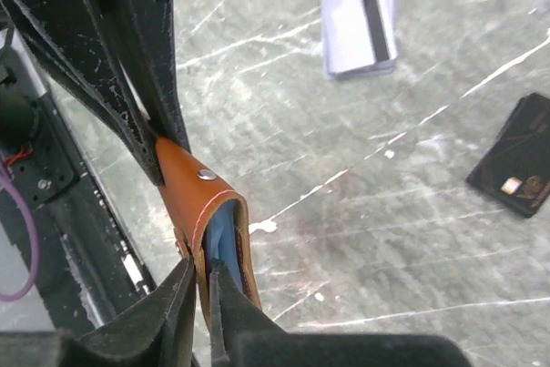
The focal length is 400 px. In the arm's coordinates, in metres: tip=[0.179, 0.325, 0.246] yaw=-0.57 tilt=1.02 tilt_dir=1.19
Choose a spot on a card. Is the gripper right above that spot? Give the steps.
Card: pixel (549, 132)
Where the gripper would land: (285, 266)
Error right in the image ≈ 0.214 m
Error up in the image ≈ 0.105 m
Image right, in the arm's axes = (cos(yaw), sin(yaw)) = (cos(-0.57), sin(-0.57)) = (0.842, -0.540)
Image up, in the arm's axes = (-sin(yaw), cos(yaw)) = (0.540, 0.842)
Move = error right · image right + error up · image up = 0.214 · (0.842, -0.540) + 0.105 · (0.540, 0.842) = (0.237, -0.027) m
Target = tip + move = (0.179, 0.325) + (0.237, -0.027) = (0.416, 0.298) m
Distance to move = √(0.237² + (-0.027)²) = 0.239 m
Lined up (within 0.02 m)? 0.239 ≥ 0.02, so no
